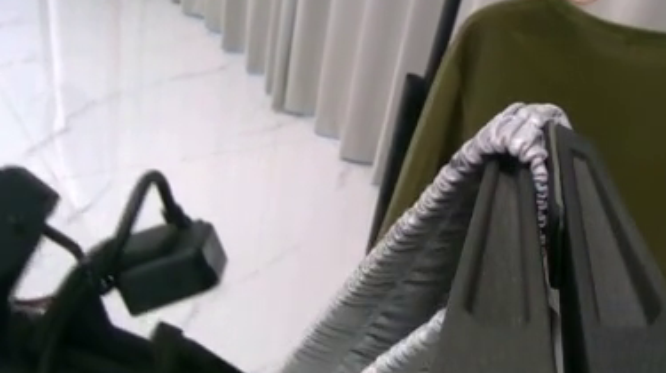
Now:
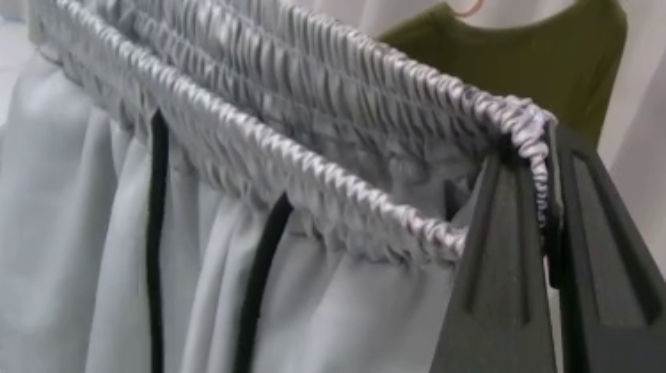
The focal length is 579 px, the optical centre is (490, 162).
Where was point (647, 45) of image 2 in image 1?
out of view
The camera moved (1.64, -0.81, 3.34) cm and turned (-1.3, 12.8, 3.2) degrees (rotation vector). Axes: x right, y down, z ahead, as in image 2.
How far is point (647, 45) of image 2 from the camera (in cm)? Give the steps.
Same point in image 1: out of view, so can't triangulate
Estimated depth ≈ 108.5 cm
